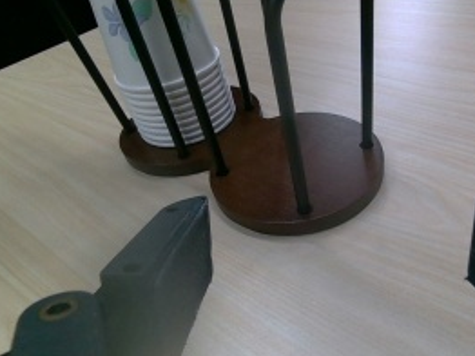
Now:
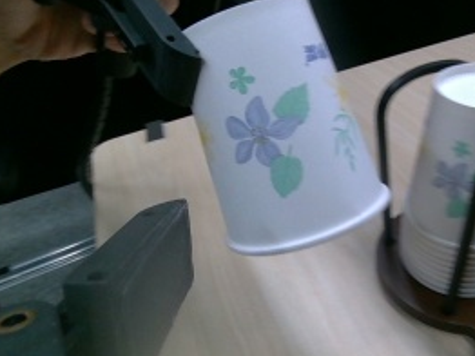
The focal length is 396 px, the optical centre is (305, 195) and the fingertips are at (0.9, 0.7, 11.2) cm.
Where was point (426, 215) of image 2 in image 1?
[122, 65]
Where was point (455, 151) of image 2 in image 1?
out of view
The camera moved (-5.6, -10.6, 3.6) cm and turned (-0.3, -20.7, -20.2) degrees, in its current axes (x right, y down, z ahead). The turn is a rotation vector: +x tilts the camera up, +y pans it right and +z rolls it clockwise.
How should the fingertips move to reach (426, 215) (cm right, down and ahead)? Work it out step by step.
Match in image 1: (122, 65)
Lens distortion: small
Corrected for the turn = (122, 65) rotated by (0.3, 20.7, 20.2) degrees = (325, 45)
Parallax in y = 45 - 215 = -170 px
Pixels from centre = 45 - 195 = -150 px
Depth = (focal length * move down - pixels from centre * move ahead) / parallax = (396 * (-10.6) - (-150) * 3.6) / (-170) = (-4197.6 - (-540)) / (-170) = -3657.6 / (-170) = 21.5 cm
Right of the camera = (x - centre x) * depth / focal length = (426 - 305) * 21.5 / 396 = 6.6 cm
Down from the camera = (y - centre y) * depth / focal length = (215 - 195) * 21.5 / 396 = 1.1 cm
Offset = (right, down, depth) - fingertips = (6.6, 1.1, 21.5) - (0.9, 0.7, 11.2) = (5.7, 0.4, 10.3) cm
Is that point where the fingertips would close? no
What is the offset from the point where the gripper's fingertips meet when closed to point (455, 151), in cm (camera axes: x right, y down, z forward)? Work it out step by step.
Match in image 1: out of view, so can't triangulate
Depth by eye ~ 18.9 cm
Right of the camera = (x - centre x) * depth / focal length = (455 - 305) * 18.9 / 396 = 7.2 cm
Down from the camera = (y - centre y) * depth / focal length = (151 - 195) * 18.9 / 396 = -2.1 cm
Offset = (right, down, depth) - fingertips = (7.2, -2.1, 18.9) - (0.9, 0.7, 11.2) = (6.3, -2.8, 7.7) cm
Is that point where the fingertips would close? no
